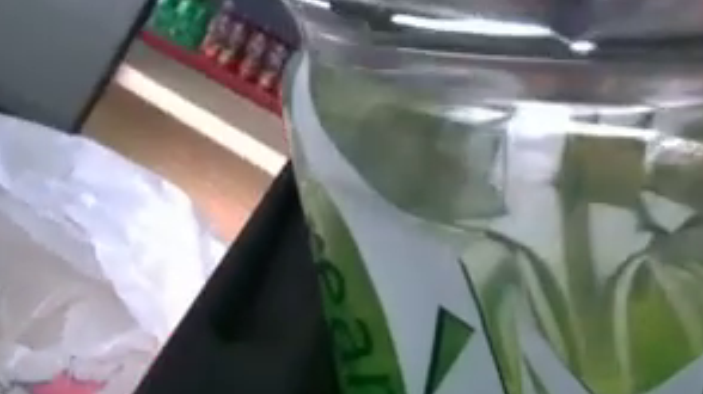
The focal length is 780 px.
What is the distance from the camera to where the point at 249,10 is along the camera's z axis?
217.2cm

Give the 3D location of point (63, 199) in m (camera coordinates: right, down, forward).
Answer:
(-0.188, 0.000, 0.574)

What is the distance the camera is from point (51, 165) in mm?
566

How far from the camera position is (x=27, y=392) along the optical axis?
1.864 feet

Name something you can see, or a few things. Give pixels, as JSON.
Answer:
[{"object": "bottle", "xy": [582, 185]}]

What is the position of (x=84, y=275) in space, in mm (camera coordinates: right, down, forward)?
(-180, 53, 596)

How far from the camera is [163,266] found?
572 mm

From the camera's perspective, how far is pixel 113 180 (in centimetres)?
58.4

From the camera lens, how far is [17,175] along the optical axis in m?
0.56

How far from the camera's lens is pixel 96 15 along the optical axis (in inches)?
29.93

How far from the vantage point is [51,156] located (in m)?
0.56
